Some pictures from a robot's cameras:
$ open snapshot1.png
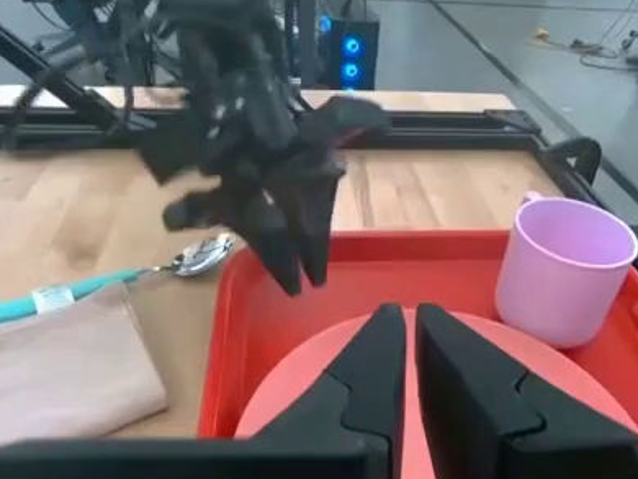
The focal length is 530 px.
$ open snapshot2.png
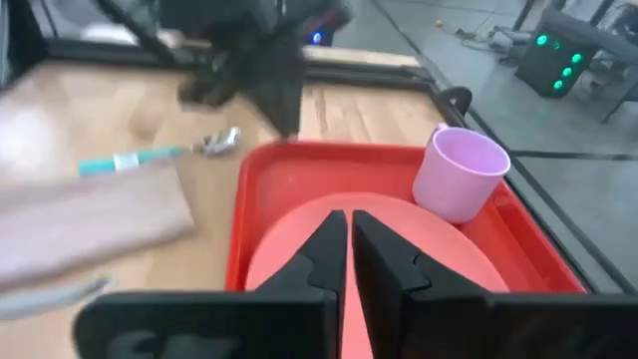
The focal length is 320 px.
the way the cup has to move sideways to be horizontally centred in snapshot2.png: left.
